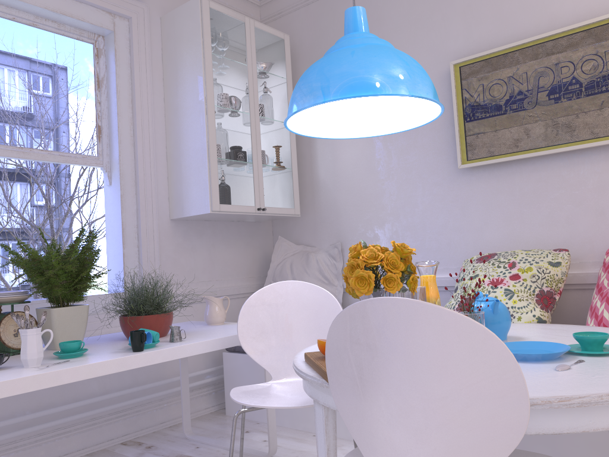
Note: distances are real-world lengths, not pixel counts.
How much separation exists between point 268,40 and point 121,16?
95cm

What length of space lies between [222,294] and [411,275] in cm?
222

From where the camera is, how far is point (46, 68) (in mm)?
2945

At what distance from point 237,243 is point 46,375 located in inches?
84.0

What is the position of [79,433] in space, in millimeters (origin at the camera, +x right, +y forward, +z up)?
(-1173, 2755, -1070)

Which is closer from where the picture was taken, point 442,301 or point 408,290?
point 408,290

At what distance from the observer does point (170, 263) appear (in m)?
3.30

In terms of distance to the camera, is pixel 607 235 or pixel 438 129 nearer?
pixel 607 235

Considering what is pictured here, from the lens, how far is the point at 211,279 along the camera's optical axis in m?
3.54

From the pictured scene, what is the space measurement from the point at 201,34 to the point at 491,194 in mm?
1936

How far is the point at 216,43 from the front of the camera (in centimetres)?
322

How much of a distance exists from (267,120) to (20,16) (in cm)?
151

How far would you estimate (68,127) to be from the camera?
3015 mm

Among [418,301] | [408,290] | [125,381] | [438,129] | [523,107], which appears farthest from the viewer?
[438,129]

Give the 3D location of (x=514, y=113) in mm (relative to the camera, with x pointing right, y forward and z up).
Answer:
(1132, 2840, 620)

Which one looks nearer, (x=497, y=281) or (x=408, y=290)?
(x=408, y=290)

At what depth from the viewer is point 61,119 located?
2989 millimetres

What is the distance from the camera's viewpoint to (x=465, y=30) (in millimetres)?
3085

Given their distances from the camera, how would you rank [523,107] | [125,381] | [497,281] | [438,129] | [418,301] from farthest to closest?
[438,129] → [125,381] → [523,107] → [497,281] → [418,301]

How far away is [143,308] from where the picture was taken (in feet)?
7.69

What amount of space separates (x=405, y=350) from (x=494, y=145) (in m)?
2.21

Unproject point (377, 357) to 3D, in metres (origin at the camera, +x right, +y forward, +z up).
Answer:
(0.14, 1.02, -0.25)

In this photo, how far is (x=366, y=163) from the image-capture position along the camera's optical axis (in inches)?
138
